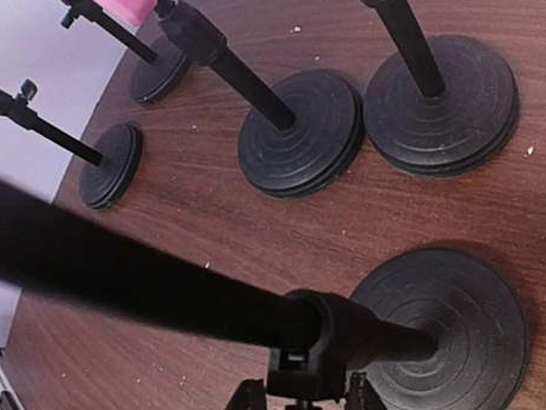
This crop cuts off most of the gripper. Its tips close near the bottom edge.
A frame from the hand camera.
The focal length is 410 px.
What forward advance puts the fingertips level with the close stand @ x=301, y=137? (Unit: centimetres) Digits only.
21.7
